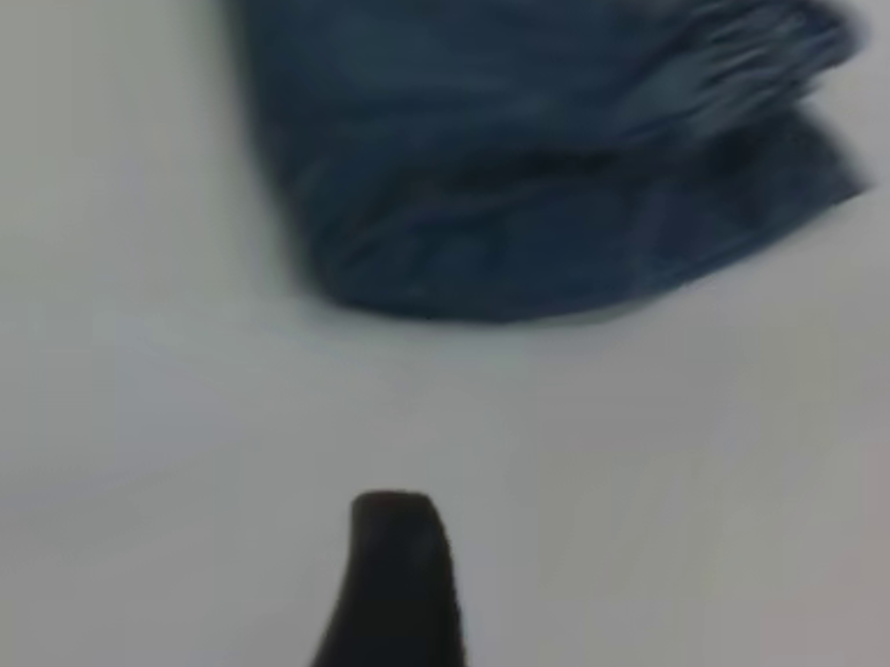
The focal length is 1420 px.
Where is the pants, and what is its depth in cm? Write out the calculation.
Location: (518, 84)
Endpoints: (244, 77), (816, 77)
Span in the image = 816 - 244 = 572 px
Physical span ~ 24.6 cm
Depth = focal length * physical span / span in the image = 1420 * 24.6 / 572 = 61.1 cm
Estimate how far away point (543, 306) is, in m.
0.569
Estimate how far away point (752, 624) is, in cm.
52.4
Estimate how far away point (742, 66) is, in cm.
60.4
